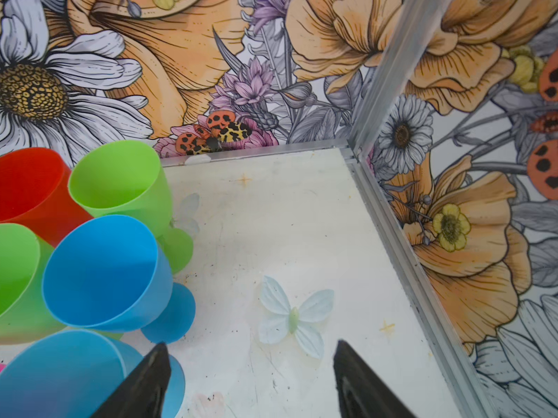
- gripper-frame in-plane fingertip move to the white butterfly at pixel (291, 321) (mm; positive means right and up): [57, -166]
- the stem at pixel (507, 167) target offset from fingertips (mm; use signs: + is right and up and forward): [293, 19, 198]
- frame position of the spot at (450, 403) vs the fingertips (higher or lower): lower
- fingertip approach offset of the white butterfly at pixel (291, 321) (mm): 162
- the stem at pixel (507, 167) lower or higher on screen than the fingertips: higher
